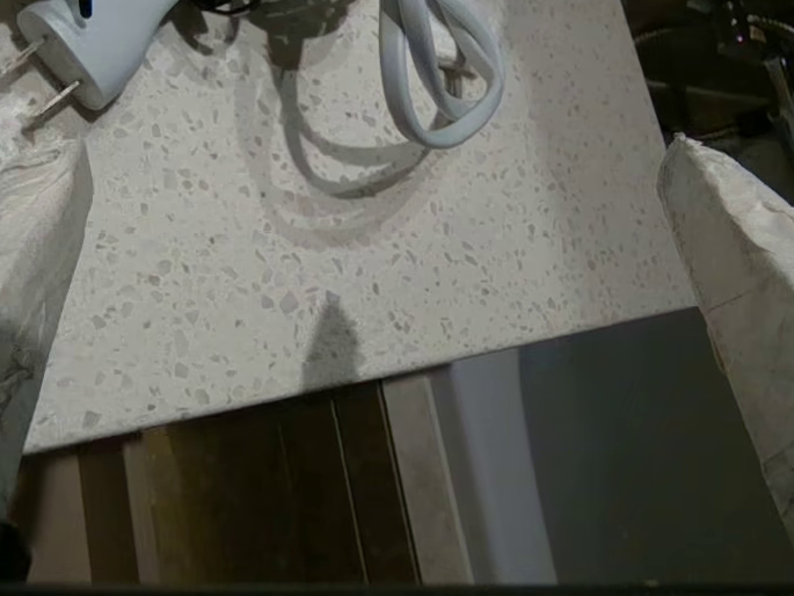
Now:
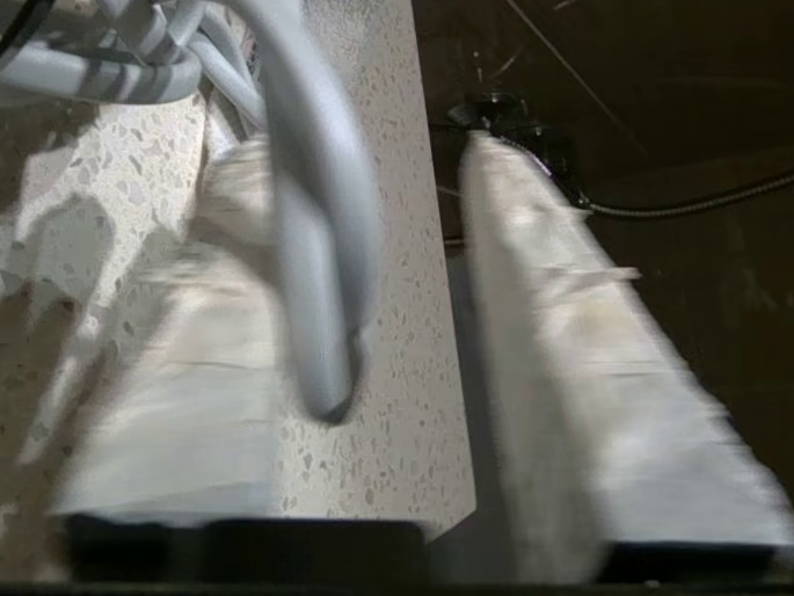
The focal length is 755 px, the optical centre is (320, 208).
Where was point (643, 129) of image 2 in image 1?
out of view
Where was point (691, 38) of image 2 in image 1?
out of view
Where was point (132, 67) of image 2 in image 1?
out of view
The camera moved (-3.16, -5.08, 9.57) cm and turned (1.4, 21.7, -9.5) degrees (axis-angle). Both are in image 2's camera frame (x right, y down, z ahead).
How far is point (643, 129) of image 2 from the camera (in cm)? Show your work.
Same point in image 1: out of view, so can't triangulate
Estimated depth ≈ 85.7 cm
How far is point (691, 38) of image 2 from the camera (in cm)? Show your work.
Same point in image 1: out of view, so can't triangulate
Estimated depth ≈ 60.0 cm
